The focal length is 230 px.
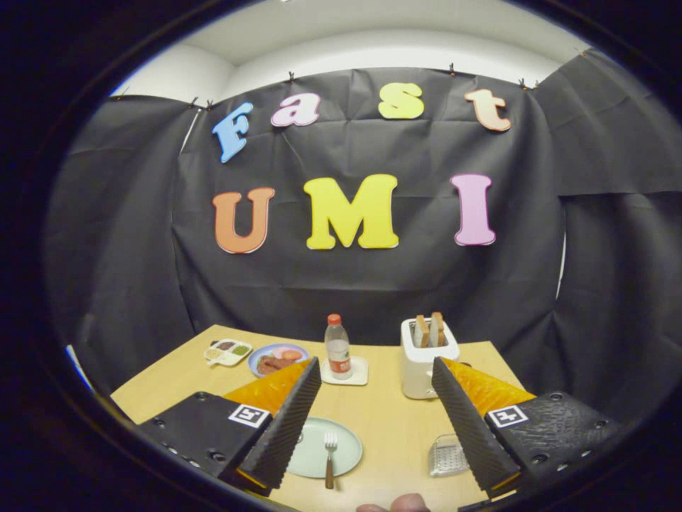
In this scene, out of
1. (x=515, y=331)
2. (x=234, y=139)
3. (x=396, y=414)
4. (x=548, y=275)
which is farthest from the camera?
(x=234, y=139)

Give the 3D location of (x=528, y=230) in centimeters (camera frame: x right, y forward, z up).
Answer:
(71.0, 65.8, 12.3)

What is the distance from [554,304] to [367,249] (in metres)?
0.842

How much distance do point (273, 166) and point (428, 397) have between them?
1.063m

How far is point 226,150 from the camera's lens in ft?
3.024

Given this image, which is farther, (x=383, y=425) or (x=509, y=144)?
(x=509, y=144)

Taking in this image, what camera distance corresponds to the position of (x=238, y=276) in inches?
37.00

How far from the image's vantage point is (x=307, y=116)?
83.7cm

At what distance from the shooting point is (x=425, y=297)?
0.801 meters

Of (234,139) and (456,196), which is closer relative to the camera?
(456,196)

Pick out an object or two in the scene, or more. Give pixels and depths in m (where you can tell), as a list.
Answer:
- small sauce tray (227, 351): 0.652 m
- wire cutlery holder (447, 455)
- bottle (337, 347): 0.524 m
- white toaster (425, 363): 0.392 m
- pale green plate (344, 439)

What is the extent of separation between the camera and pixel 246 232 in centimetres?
92.4

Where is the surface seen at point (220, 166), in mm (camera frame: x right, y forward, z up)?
(-619, 934, 496)

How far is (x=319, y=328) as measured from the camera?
0.889m

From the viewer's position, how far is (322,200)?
853 mm

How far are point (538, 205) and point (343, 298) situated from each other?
894 millimetres

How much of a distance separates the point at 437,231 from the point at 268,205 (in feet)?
2.212

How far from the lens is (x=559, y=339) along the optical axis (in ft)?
1.705
